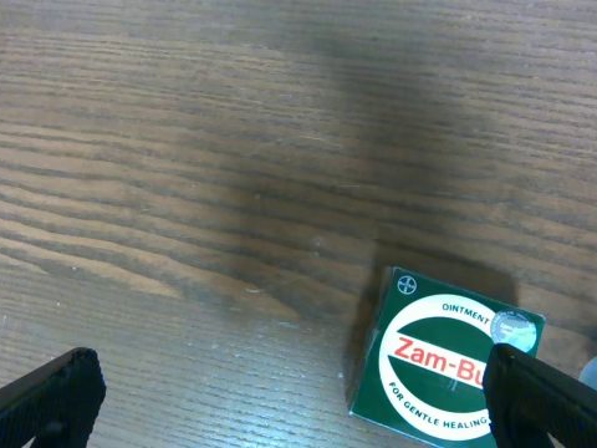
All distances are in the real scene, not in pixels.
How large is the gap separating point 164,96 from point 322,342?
0.159 m

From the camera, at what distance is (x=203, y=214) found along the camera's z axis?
20.9 centimetres

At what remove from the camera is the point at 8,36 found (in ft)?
0.794

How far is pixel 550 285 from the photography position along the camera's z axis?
0.628 ft

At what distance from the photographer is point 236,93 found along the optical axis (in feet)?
0.730

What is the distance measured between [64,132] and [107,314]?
4.24 inches

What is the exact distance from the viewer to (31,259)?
21.1cm

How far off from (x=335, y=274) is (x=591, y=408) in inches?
5.42

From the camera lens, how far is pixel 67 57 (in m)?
0.236

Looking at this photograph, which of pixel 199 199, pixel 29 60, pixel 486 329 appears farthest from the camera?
pixel 29 60

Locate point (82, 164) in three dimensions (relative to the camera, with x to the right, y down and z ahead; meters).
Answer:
(-0.121, -0.033, 0.220)

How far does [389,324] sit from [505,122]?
122mm

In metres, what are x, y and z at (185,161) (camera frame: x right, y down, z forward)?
(-0.061, -0.034, 0.216)

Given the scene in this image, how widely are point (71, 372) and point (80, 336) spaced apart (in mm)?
139

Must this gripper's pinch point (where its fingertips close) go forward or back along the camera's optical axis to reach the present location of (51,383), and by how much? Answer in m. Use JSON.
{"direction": "back", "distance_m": 0.021}

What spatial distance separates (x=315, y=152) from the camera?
0.696ft

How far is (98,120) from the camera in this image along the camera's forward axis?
22.5 centimetres

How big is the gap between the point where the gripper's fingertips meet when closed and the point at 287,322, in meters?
0.101

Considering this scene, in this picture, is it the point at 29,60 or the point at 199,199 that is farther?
the point at 29,60

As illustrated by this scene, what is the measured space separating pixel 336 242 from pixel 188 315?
0.270 feet

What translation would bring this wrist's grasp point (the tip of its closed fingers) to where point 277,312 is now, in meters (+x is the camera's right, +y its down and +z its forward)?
(-0.005, 0.009, 0.102)

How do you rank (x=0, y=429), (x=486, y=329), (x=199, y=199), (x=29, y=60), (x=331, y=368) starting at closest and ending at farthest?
1. (x=0, y=429)
2. (x=486, y=329)
3. (x=331, y=368)
4. (x=199, y=199)
5. (x=29, y=60)

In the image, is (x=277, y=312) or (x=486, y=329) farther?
(x=277, y=312)

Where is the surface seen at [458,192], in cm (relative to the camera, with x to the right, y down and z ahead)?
(7.9, -1.6, 20.3)

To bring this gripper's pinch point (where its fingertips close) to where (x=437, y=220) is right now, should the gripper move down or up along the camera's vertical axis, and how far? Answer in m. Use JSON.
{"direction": "up", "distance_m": 0.036}

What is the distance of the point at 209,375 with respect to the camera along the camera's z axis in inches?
7.60

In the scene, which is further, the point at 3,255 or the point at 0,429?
the point at 3,255
